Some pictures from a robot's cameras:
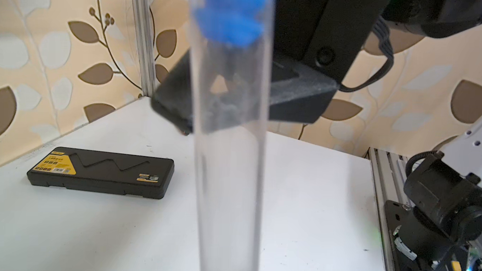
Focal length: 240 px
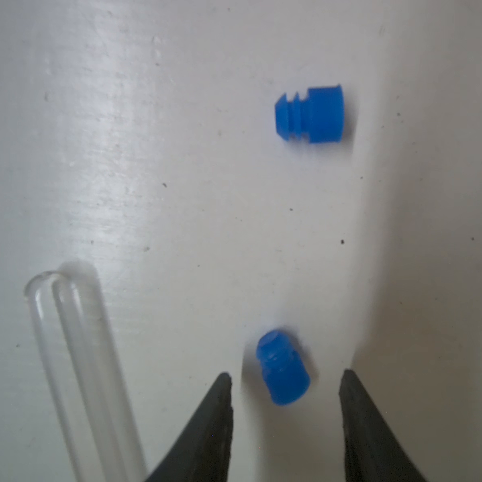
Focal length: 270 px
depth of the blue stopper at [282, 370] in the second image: 10 centimeters
